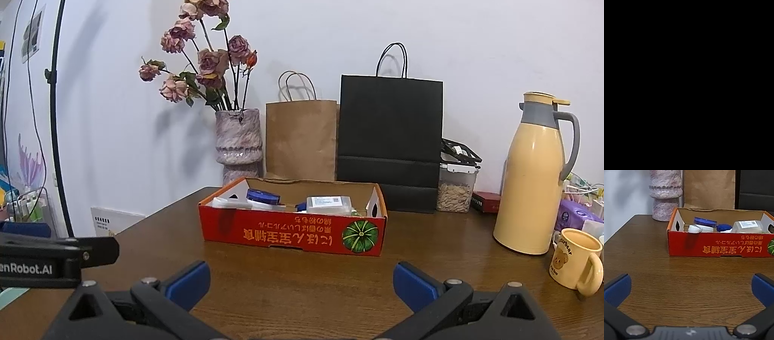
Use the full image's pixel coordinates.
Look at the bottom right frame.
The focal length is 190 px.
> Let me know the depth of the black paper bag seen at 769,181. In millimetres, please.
Approximately 618 mm.
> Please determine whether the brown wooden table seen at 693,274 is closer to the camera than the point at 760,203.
yes
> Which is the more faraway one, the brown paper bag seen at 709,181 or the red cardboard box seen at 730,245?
That would be the brown paper bag.
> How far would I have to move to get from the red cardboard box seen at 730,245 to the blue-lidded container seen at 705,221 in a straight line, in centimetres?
Around 9.8 cm.
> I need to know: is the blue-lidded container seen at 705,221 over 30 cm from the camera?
yes
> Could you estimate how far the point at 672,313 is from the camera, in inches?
Depth: 12.3 in.
